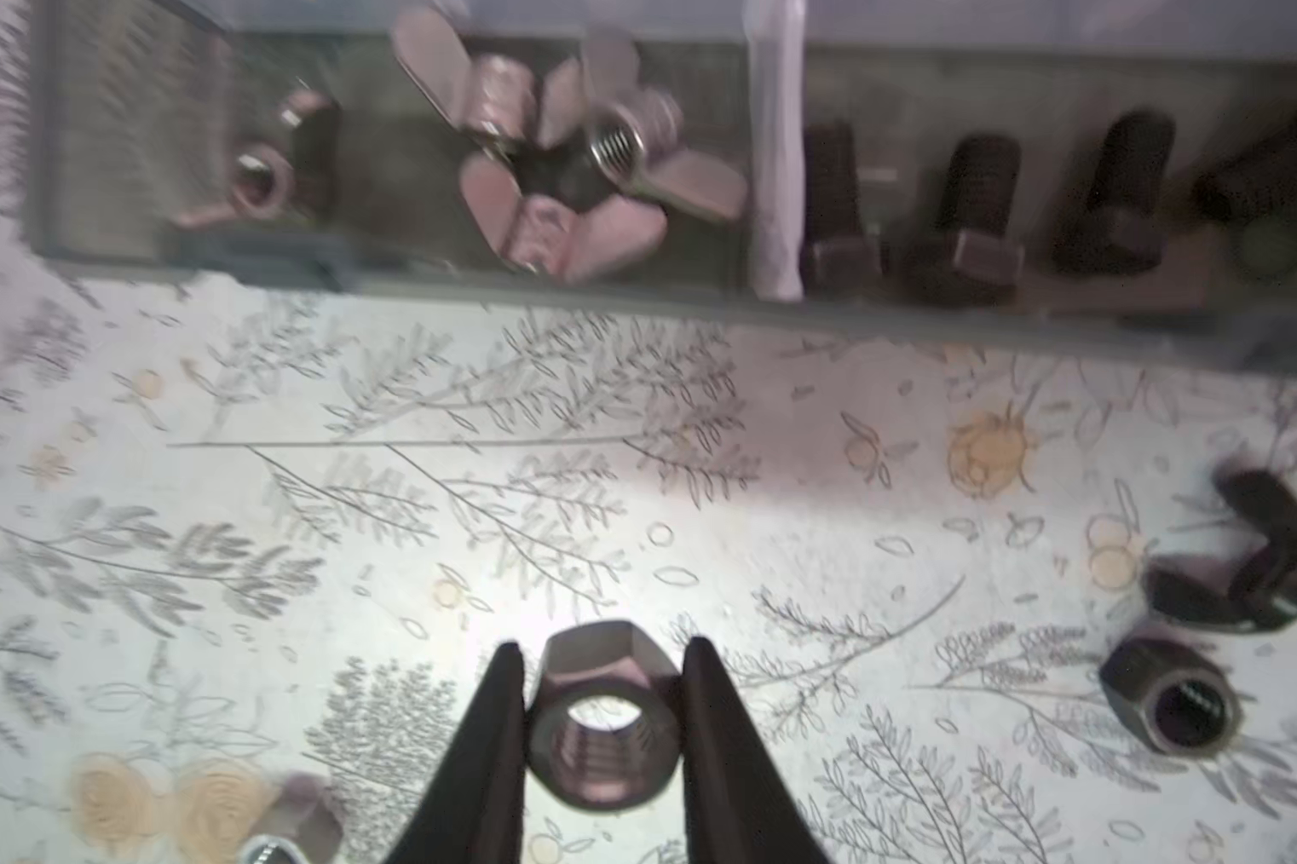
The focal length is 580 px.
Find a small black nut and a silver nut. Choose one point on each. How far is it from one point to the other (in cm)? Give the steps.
Small black nut: at (1170, 694), depth ≈ 13.3 cm
Silver nut: at (295, 839), depth ≈ 15.9 cm
Offset in the image plane ≈ 22.3 cm
Depth offset = 15.9 - 13.3 = 2.6 cm
Straight-line distance = √(offset in the image plane² + depth offset²) = √(22.3² + 2.6²) = 22.5 cm
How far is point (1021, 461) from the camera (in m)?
0.142
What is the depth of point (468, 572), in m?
0.161
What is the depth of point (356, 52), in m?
0.156
